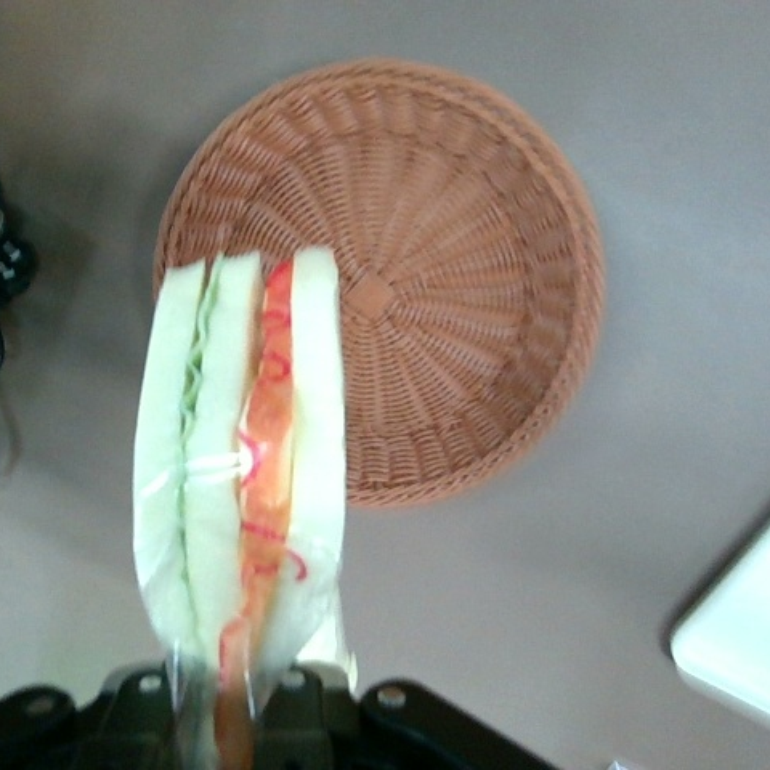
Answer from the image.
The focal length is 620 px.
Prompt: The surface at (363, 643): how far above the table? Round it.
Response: 0 centimetres.

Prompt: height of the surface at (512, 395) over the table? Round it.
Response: 3 centimetres.

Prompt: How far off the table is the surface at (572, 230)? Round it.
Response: 5 centimetres.

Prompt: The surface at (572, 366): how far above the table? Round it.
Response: 5 centimetres.

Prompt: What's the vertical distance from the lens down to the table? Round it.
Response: 46 centimetres.

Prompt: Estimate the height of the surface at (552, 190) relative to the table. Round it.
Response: 5 centimetres.

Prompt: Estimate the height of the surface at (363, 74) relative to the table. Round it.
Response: 5 centimetres.

